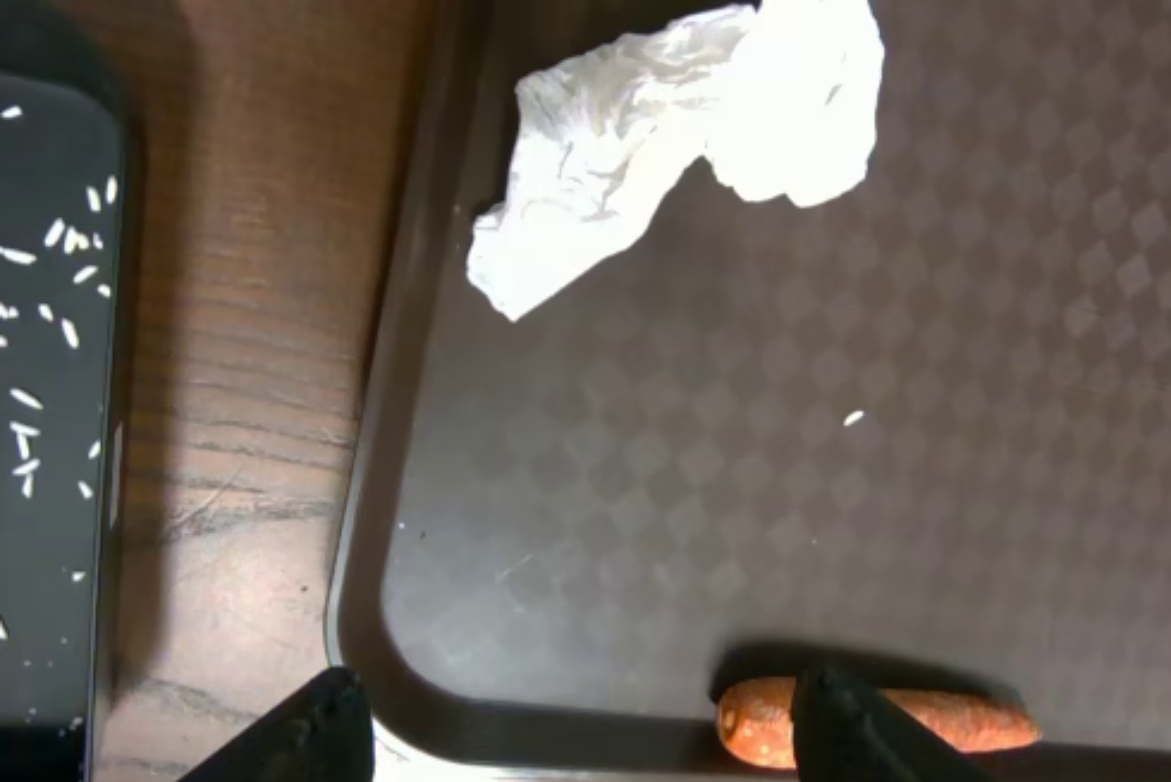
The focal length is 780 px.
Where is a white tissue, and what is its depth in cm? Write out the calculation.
Pixel: (744, 92)
Endpoints: (495, 206), (884, 57)
Span in pixels = sqrt((884 - 495)^2 + (206 - 57)^2) = 417 px
Real span: about 9.9 cm
Distance = focal length * real span / span in pixels = 780 * 9.9 / 417 = 18.5 cm
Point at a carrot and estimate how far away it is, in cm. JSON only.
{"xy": [983, 725], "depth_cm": 26.0}
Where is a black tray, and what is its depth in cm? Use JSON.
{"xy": [636, 539], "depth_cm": 23.2}
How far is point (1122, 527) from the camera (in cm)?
28.0
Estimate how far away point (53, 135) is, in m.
0.174
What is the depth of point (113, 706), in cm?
20.5
